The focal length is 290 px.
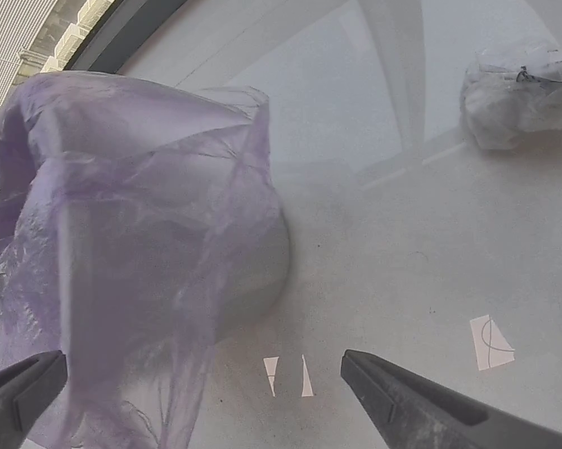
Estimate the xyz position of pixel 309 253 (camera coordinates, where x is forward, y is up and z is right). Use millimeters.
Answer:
(295, -29, 29)

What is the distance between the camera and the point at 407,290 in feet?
0.842

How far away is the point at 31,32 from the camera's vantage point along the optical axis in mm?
347

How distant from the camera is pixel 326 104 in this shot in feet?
0.952

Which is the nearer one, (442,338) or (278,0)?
(442,338)

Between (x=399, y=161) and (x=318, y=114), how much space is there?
0.305 ft

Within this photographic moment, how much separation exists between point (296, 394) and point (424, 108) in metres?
0.307

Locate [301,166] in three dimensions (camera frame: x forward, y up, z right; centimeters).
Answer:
(30.1, 5.9, 2.2)

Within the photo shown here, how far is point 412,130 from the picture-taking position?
25.6 cm

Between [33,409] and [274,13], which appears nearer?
[33,409]

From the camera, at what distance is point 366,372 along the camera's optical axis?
0.086 meters

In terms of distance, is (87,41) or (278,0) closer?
(278,0)

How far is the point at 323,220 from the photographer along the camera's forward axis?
0.291 meters

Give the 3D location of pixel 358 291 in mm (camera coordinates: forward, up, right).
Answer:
(275, -62, 73)

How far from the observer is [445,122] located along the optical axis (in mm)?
244

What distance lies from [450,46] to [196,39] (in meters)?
0.327

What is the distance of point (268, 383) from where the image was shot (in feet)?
1.006

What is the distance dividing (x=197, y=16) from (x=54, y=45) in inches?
12.80

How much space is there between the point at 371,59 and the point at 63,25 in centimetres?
54.1

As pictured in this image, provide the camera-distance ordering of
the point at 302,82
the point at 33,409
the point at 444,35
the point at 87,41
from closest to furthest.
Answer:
the point at 33,409
the point at 444,35
the point at 302,82
the point at 87,41

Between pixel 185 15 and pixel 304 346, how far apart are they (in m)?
0.489

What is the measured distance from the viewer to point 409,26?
252mm

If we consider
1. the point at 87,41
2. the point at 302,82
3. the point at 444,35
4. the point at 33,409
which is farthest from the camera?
the point at 87,41
